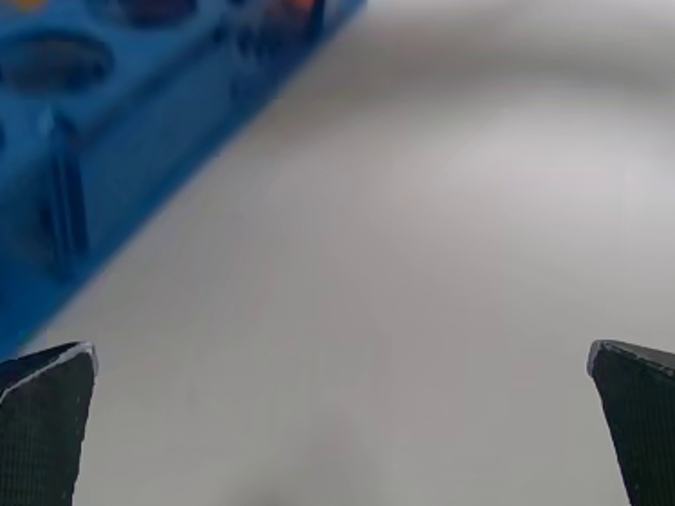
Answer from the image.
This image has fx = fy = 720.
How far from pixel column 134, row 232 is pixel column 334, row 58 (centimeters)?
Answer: 11.0 centimeters
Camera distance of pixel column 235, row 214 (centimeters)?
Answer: 19.2 centimeters
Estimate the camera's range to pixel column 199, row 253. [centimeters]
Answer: 17.9 centimeters
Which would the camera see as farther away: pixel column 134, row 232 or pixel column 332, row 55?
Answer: Pixel column 332, row 55
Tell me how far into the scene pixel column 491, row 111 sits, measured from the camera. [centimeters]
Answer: 24.7 centimeters
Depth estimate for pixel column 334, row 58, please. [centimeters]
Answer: 25.6 centimeters
